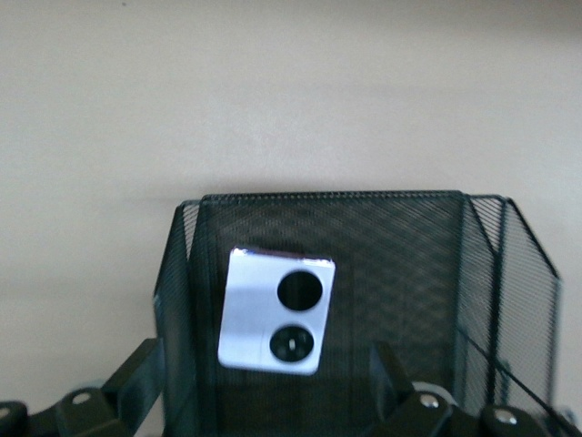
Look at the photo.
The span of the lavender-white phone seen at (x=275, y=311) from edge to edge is 7.4 centimetres.
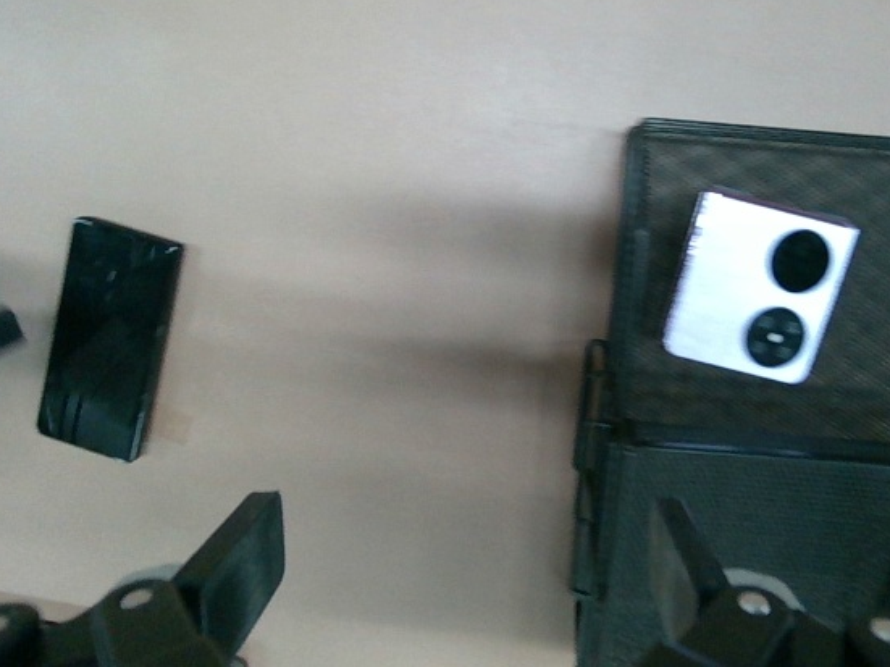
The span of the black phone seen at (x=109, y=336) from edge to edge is 7.4 centimetres.
